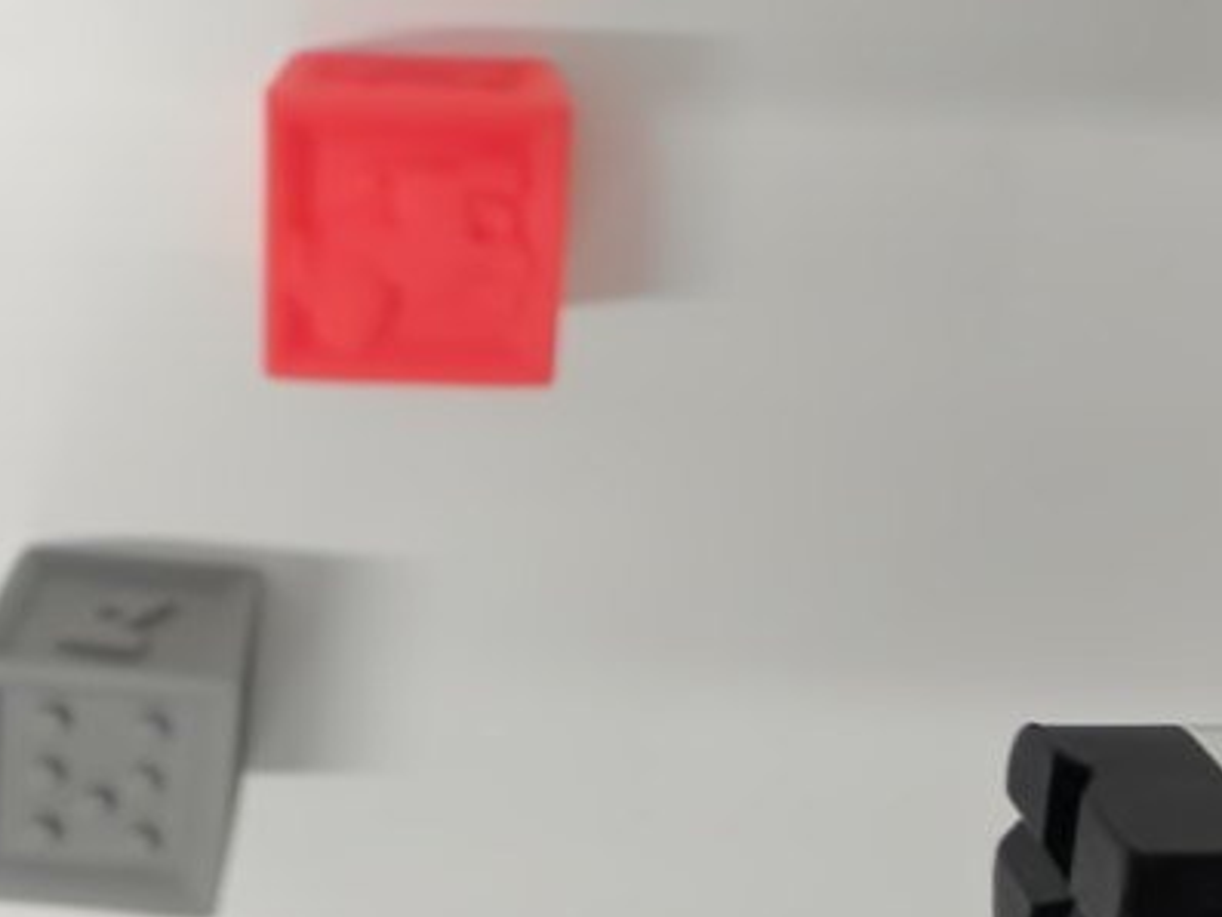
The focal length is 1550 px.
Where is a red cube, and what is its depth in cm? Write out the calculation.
Position in the image: (417, 170)
Endpoints: (268, 213), (563, 224)
Size in pixels = √((563 - 268)² + (224 - 213)²) = 295 px
True size ≈ 5.3 cm
Depth = focal length · true size / size in pixels = 1550 · 5.3 / 295 = 27.8 cm
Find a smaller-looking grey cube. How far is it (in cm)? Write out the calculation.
Position in the image: (103, 678)
Endpoints: (79, 903), (118, 554)
Size in pixels = √((118 - 79)² + (903 - 554)²) = 351 px
True size ≈ 7.5 cm
Depth = focal length · true size / size in pixels = 1550 · 7.5 / 351 = 33.1 cm
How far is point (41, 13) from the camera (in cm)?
32.0
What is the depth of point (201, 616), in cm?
33.4
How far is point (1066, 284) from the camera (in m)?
0.333
